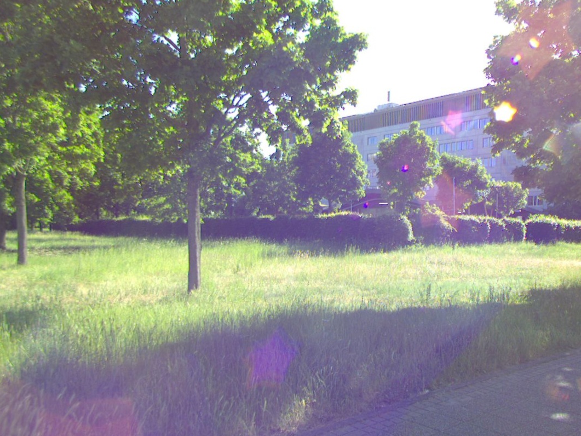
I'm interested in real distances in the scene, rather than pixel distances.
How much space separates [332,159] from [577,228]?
72.9 ft

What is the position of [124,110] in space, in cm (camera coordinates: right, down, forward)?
(-341, -211, 1149)

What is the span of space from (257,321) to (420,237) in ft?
87.9

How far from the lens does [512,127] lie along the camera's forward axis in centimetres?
1235

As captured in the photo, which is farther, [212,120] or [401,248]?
[401,248]

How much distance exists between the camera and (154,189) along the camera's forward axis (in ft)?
105

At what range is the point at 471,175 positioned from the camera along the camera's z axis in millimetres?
38875

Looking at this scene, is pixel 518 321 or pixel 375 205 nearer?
pixel 518 321

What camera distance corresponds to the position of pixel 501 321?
675 cm

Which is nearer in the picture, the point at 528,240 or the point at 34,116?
the point at 34,116

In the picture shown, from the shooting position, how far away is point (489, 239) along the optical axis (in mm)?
35644

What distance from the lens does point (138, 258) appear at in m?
19.2

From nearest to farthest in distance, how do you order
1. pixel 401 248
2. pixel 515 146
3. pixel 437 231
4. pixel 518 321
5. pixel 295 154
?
pixel 518 321, pixel 515 146, pixel 401 248, pixel 437 231, pixel 295 154

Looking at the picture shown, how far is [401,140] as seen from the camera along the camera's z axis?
34242 millimetres

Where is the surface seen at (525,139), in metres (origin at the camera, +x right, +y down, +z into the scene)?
(5.47, -1.75, 12.40)

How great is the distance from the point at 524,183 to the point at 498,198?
33211 millimetres

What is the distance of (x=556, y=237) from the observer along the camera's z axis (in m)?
42.7

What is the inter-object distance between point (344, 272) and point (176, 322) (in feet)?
32.6

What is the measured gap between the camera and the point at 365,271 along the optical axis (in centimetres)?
1675

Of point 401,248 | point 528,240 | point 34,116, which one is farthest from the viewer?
point 528,240

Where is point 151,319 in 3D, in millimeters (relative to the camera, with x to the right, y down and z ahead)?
(-1744, 1237, 6911)

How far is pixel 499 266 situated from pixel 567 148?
406 inches

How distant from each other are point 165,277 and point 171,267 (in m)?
2.45
